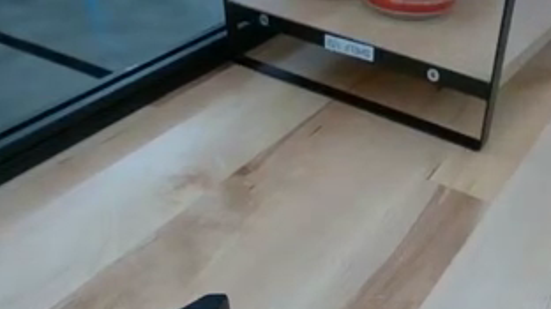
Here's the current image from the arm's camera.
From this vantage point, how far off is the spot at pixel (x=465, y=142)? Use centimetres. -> About 35.4 cm.
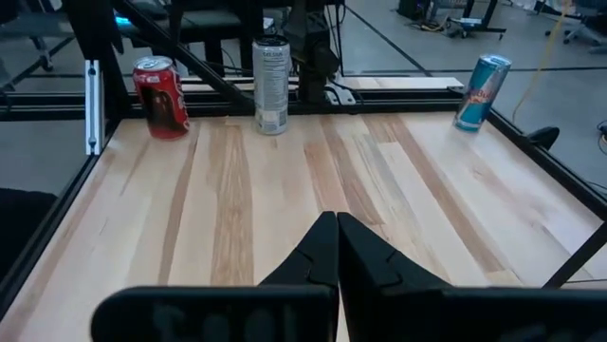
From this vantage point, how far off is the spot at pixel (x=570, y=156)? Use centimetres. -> About 209.2 cm.
